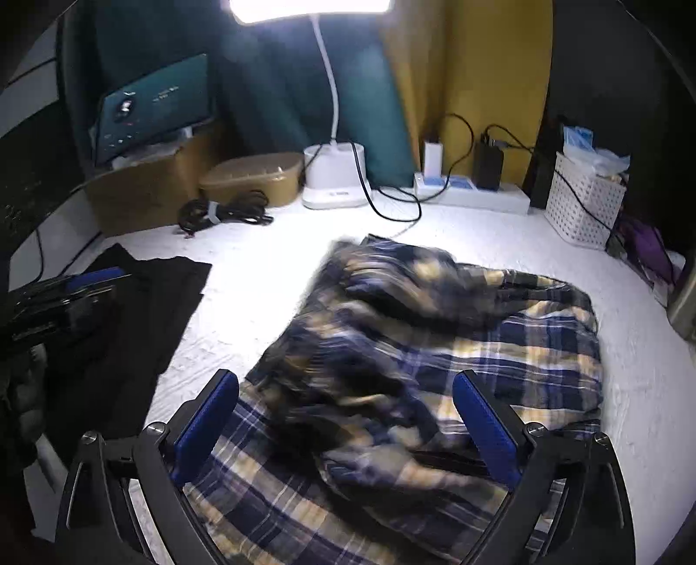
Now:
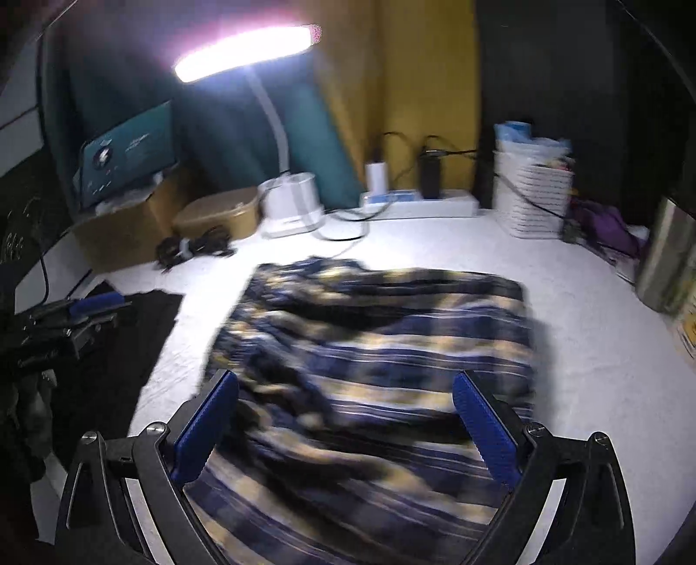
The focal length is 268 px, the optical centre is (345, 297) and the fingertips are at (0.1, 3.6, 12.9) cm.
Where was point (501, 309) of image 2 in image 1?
[578, 321]
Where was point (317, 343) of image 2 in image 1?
[400, 346]
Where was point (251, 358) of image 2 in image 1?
[335, 364]
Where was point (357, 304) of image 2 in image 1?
[449, 302]
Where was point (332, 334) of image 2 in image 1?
[415, 336]
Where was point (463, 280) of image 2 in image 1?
[547, 287]
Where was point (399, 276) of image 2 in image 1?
[492, 274]
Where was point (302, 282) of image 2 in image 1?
[395, 272]
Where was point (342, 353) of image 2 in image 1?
[431, 360]
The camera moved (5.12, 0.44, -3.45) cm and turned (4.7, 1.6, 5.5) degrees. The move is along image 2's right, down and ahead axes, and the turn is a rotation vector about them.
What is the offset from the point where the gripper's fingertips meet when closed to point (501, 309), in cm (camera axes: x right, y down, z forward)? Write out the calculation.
Same point in image 1: (578, 321)
Lens distortion: too large to triangulate
Estimated depth ≈ 17.9 cm
Right of the camera ≈ 11.9 cm
Down from the camera ≈ 0.9 cm
Offset = (right, down, depth) − fingertips = (11.9, 0.9, 17.9) − (0.1, 3.6, 12.9) = (11.8, -2.7, 5.0) cm
Between the fingers? no
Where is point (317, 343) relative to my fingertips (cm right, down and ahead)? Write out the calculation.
Same point in image 1: (400, 346)
Lens distortion: small
With the camera's turn undone = (400, 346) rotated by (-4.7, -1.6, -5.5) degrees = (399, 363)
Shift in x = 399 − 317 = 82 px
Pixels from centre = 399 − 345 = 54 px
Depth = (focal length × move right − pixels from centre × move ahead) ÷ shift = (268 × 5.12 − 54 × (-3.45)) ÷ 82 = (1372.16 − (-186.3)) ÷ 82 = 1558.46 ÷ 82 = 19.0 cm
Right of the camera = (x − centre x) × depth ÷ focal length = (317 − 345) × 19.0 ÷ 268 = -2.0 cm
Down from the camera = (y − centre y) × depth ÷ focal length = (343 − 297) × 19.0 ÷ 268 = 3.3 cm
Offset = (right, down, depth) − fingertips = (-2.0, 3.3, 19.0) − (0.1, 3.6, 12.9) = (-2.1, -0.3, 6.1) cm
Between the fingers? no
